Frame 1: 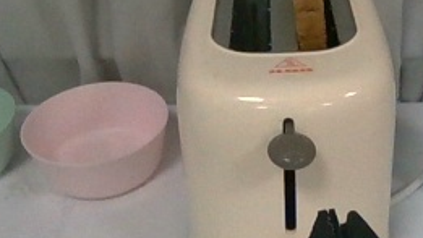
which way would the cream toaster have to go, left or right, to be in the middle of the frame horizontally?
left

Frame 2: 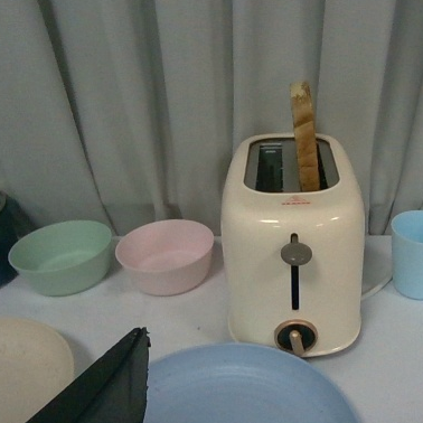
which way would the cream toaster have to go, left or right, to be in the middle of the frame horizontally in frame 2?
left

